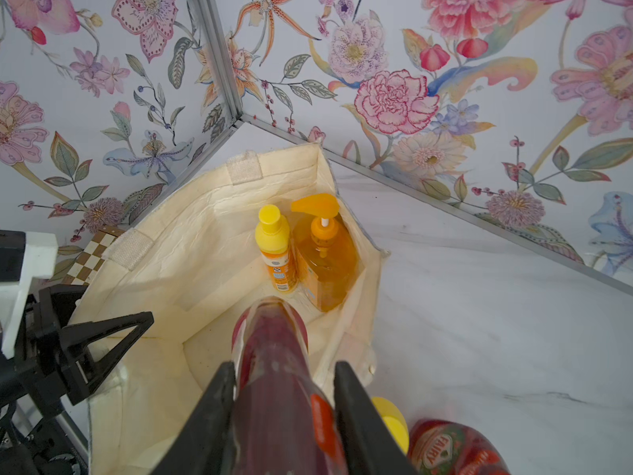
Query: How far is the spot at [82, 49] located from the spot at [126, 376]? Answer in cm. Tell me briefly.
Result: A string stretched from the spot at [82, 49] to the spot at [126, 376] would measure 49.7cm.
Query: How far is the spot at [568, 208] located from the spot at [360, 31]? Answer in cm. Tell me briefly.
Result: A string stretched from the spot at [568, 208] to the spot at [360, 31] would measure 47.5cm.
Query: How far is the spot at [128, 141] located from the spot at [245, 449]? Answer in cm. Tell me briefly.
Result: A string stretched from the spot at [128, 141] to the spot at [245, 449] would measure 66.9cm.
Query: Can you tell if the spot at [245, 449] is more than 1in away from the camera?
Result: yes
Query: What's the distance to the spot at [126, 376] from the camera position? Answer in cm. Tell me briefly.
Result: The spot at [126, 376] is at a depth of 26.0cm.
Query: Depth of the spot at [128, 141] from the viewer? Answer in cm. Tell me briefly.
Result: Seen from the camera, the spot at [128, 141] lies at a depth of 53.7cm.
